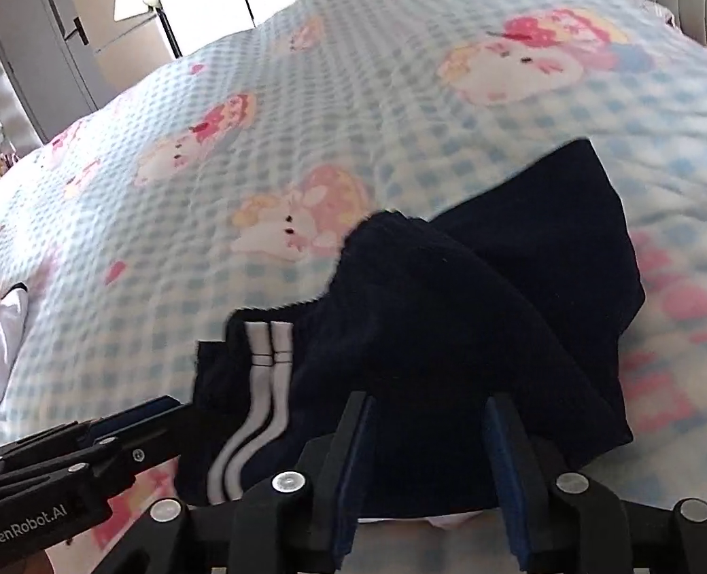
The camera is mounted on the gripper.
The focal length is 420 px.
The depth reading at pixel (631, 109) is 24.8 centimeters.
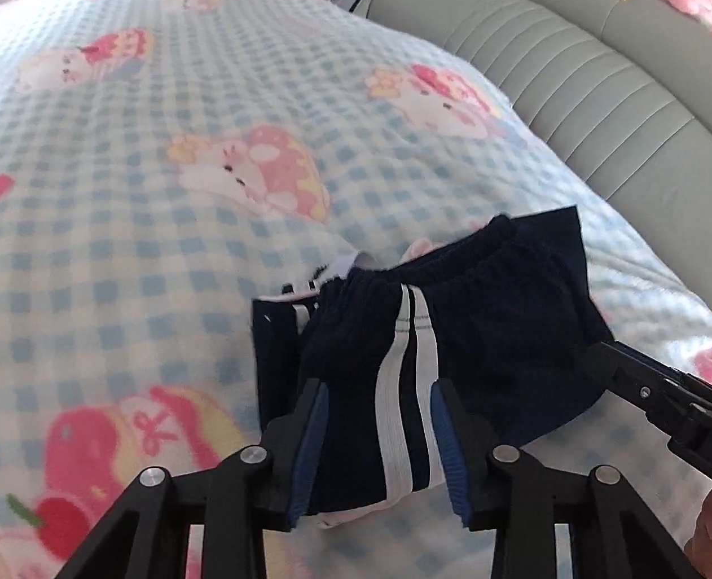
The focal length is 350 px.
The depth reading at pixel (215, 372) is 17.1 centimeters.
